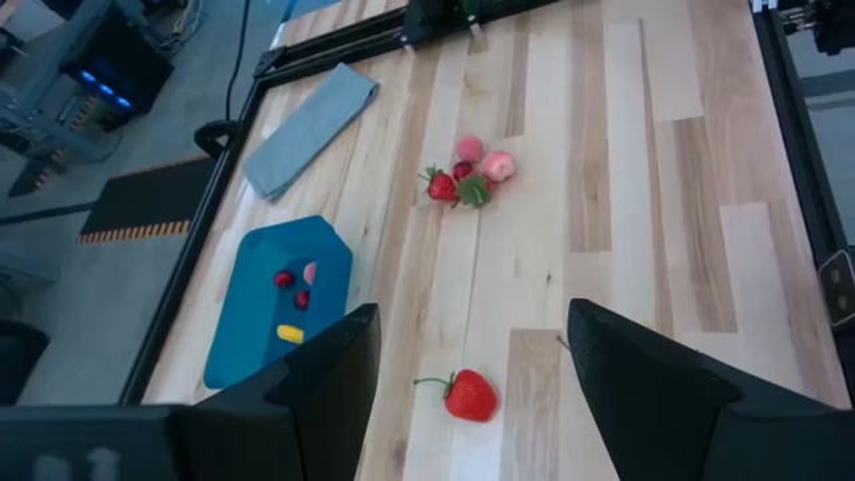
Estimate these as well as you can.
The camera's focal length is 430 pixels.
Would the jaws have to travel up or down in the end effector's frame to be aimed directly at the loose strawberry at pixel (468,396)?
down
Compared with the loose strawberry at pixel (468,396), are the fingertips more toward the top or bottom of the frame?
top
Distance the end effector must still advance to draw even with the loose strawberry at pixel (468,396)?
7.9 inches
